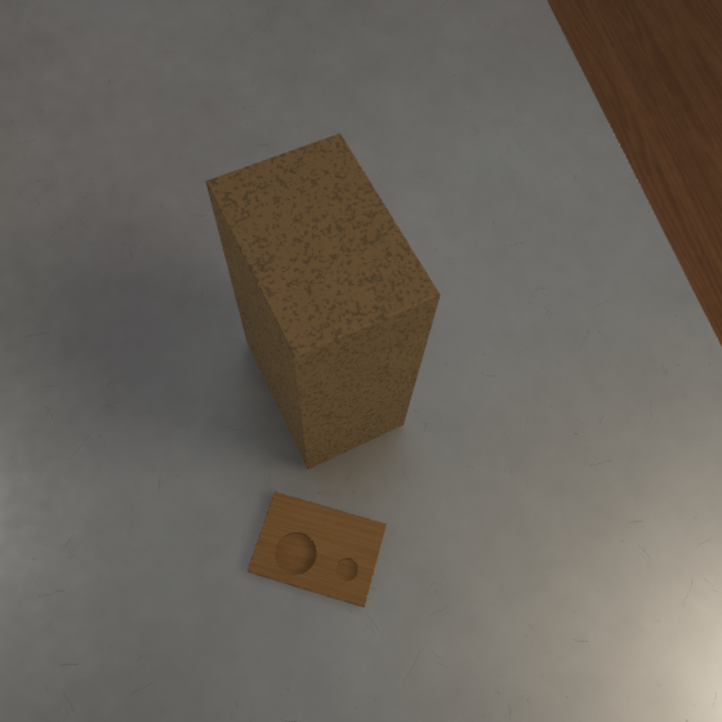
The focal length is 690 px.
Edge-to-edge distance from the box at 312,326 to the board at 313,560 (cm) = 2.7 cm
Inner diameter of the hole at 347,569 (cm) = 1.8 cm
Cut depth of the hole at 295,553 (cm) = 0.6 cm
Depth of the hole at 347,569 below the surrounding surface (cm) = 0.4 cm
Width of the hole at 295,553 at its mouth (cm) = 3.3 cm
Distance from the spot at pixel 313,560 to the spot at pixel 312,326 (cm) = 24.5 cm
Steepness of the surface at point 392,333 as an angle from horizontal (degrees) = 90°
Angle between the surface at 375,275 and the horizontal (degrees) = 0°
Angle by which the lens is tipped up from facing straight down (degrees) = 25°
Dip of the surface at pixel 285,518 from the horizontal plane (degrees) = 0°
